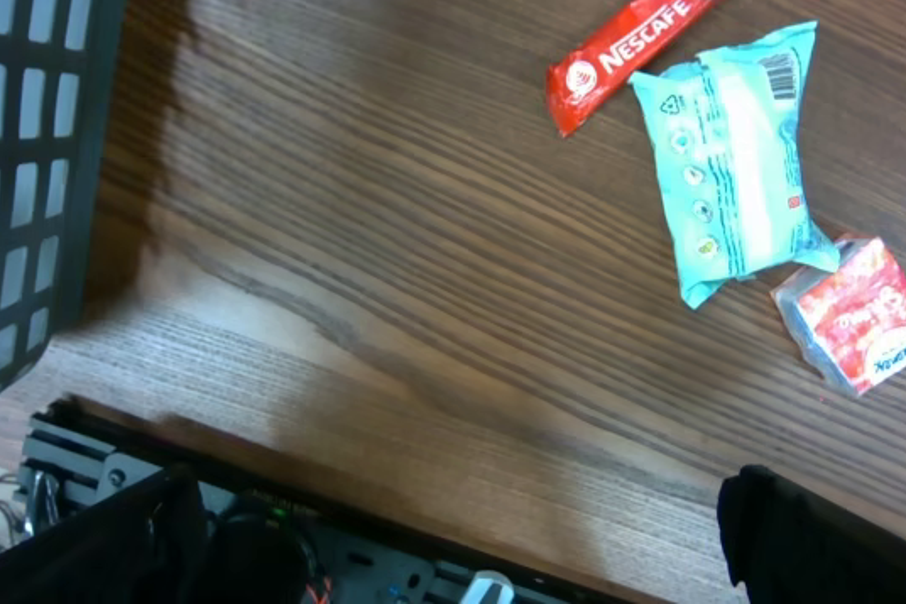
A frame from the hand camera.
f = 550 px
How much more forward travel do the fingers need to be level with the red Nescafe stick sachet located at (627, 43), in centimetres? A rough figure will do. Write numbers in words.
Twenty-two centimetres
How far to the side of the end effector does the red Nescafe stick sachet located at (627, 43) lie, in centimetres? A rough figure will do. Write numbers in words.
Right: eight centimetres
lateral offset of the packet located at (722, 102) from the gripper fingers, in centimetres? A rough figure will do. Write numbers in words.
Right: eleven centimetres
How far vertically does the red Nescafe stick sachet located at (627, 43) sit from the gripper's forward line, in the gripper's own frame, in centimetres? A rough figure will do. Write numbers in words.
Up: seven centimetres
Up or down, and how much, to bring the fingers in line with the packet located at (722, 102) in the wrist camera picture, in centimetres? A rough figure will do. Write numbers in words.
Up: four centimetres
